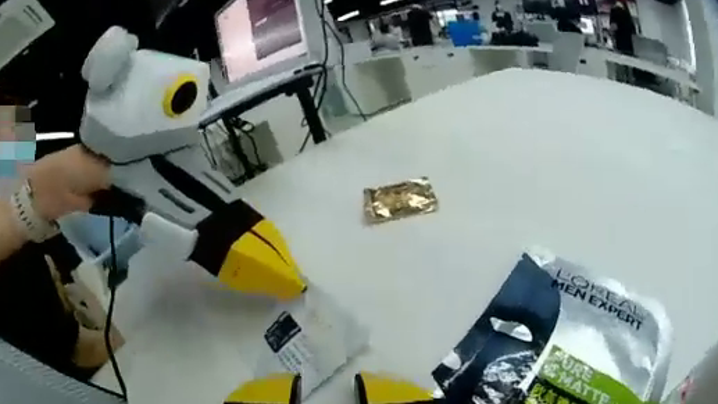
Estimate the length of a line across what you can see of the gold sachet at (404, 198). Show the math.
Real size ≈ 6.4 cm
Opposite edges: (364, 207), (434, 193)
Size in pixels = √((434 - 364)² + (207 - 193)²) = 71 px
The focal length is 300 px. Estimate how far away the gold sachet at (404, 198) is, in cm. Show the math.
Distance = focal length · real size / size in pixels = 300 · 6.4 / 71 = 27.0 cm
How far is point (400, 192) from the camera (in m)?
0.264
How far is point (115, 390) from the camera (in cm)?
16.6
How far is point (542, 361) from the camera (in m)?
0.101
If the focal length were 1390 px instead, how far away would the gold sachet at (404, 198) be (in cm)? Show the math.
Distance = focal length · real size / size in pixels = 1390 · 6.4 / 71 = 125.3 cm
